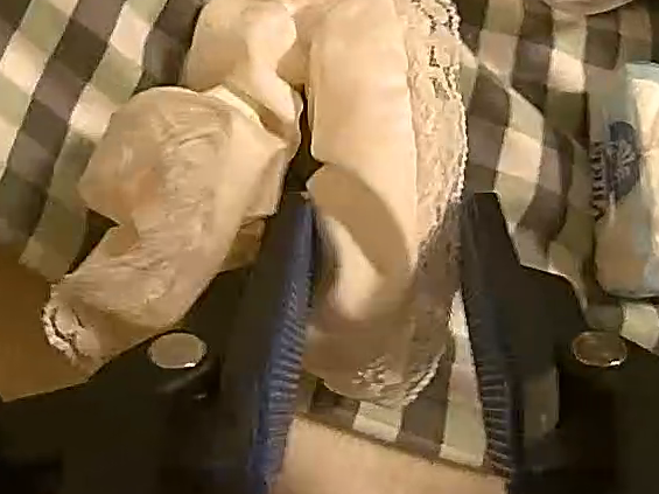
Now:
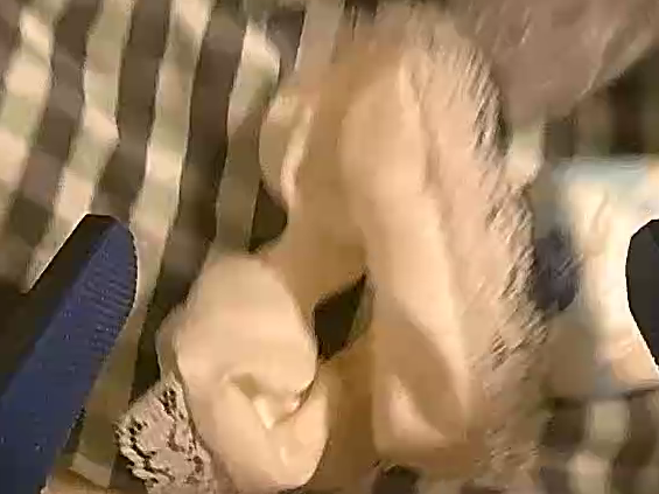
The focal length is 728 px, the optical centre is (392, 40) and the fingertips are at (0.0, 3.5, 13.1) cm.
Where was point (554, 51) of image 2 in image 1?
out of view
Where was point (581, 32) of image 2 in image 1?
out of view
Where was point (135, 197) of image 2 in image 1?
[189, 43]
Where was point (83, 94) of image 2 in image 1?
out of view
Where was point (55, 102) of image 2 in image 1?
out of view
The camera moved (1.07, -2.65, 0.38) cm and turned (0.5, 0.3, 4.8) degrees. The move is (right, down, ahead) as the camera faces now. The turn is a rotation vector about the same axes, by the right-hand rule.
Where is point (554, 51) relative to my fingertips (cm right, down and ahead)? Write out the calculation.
Match in image 1: out of view, so can't triangulate
Depth ≈ 15.8 cm
Right of the camera = (x - centre x) × depth / focal length = (554 - 392) × 15.8 / 728 = 3.5 cm
Down from the camera = (y - centre y) × depth / focal length = (51 - 40) × 15.8 / 728 = 0.2 cm
Offset = (right, down, depth) - fingertips = (3.5, 0.2, 15.8) - (0.0, 3.5, 13.1) = (3.5, -3.3, 2.7) cm
Would closing now pinch that exact spot? no
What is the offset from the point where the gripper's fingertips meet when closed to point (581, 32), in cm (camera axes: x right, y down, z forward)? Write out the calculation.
Match in image 1: out of view, so can't triangulate
Depth ≈ 15.6 cm
Right of the camera = (x - centre x) × depth / focal length = (581 - 392) × 15.6 / 728 = 4.0 cm
Down from the camera = (y - centre y) × depth / focal length = (32 - 40) × 15.6 / 728 = -0.2 cm
Offset = (right, down, depth) - fingertips = (4.0, -0.2, 15.6) - (0.0, 3.5, 13.1) = (4.0, -3.7, 2.5) cm
Would closing now pinch that exact spot? no
